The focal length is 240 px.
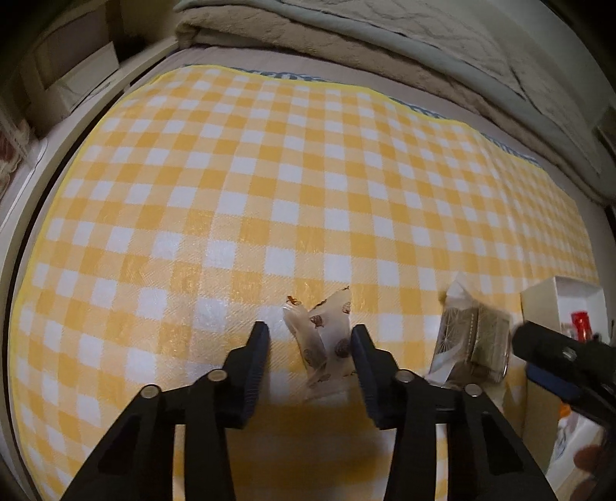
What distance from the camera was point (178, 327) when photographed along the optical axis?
124mm

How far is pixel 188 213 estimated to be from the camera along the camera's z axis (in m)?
0.150

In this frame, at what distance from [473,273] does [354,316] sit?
0.123 metres

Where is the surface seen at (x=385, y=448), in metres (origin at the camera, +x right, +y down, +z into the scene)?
(0.051, 0.115, 0.117)

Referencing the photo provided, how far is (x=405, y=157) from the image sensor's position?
21.7 centimetres

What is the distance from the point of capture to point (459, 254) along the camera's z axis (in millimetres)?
181

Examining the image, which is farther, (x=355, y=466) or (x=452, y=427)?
(x=355, y=466)

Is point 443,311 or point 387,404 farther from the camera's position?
point 443,311

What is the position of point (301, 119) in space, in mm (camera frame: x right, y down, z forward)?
(-4, -149, 214)

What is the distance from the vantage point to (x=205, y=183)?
162 mm

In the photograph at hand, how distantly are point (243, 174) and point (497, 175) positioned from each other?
1.054 feet

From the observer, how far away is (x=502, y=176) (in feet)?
0.784

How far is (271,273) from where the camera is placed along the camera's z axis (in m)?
0.150

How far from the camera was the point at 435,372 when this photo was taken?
14.0 cm

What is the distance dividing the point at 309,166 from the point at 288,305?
0.117 meters

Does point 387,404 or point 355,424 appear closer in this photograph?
point 387,404

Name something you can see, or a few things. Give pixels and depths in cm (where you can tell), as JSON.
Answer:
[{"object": "small clear-wrapped sweet", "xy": [325, 341]}, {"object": "yellow checked cloth", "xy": [270, 174], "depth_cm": 17.9}]
